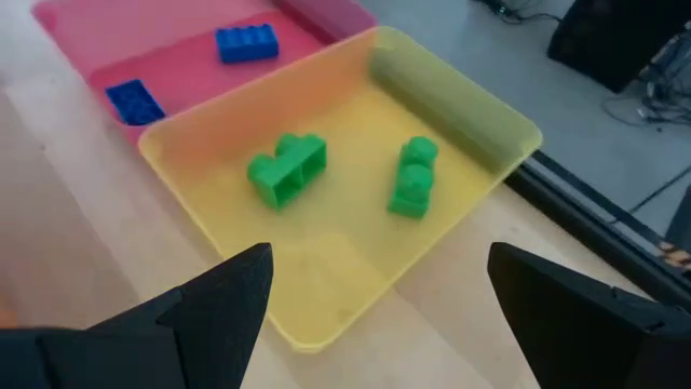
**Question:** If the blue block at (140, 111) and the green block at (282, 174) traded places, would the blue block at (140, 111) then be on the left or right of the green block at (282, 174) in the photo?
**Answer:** Right

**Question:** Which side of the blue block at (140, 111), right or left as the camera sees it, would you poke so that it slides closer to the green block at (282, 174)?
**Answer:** Left

